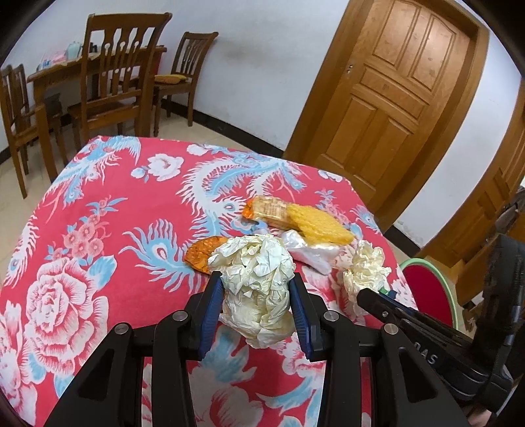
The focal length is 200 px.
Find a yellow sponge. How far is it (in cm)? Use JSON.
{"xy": [320, 227], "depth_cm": 21.3}
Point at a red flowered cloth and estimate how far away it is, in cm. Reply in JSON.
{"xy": [97, 260], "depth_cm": 15.1}
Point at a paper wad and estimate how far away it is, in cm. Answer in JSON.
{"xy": [256, 266], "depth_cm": 10.6}
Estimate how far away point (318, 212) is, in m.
0.244
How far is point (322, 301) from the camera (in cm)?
9.0
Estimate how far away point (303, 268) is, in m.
0.225
